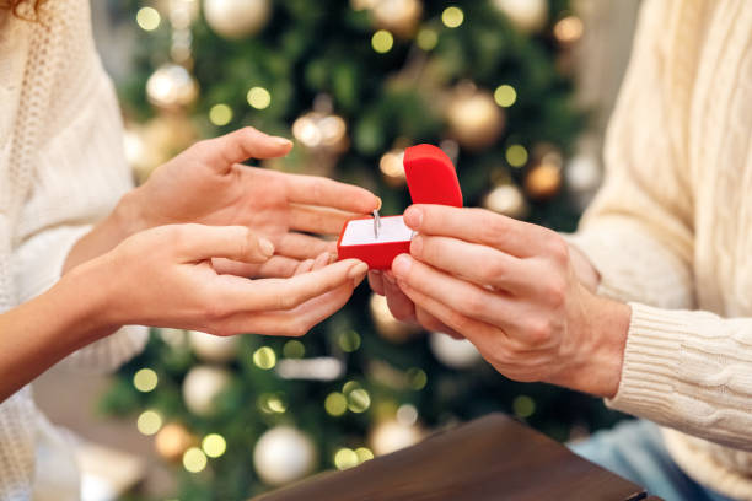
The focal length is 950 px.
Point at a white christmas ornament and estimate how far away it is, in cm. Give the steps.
Pixel: (284, 456)
Endpoints: (253, 464), (315, 446)
Size in the image = √((315 - 253)² + (464 - 446)²) = 65 px
Physical size ≈ 8.0 cm
Depth = focal length · physical size / size in the image = 950 · 8.0 / 65 = 116.9 cm
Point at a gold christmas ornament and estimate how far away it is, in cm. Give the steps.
Pixel: (474, 118)
Endpoints: (461, 85), (485, 146)
Size in the image = √((485 - 461)² + (146 - 85)²) = 66 px
Physical size ≈ 8.0 cm
Depth = focal length · physical size / size in the image = 950 · 8.0 / 66 = 115.2 cm
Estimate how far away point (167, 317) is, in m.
0.677
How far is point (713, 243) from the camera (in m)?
0.843
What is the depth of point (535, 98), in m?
1.210
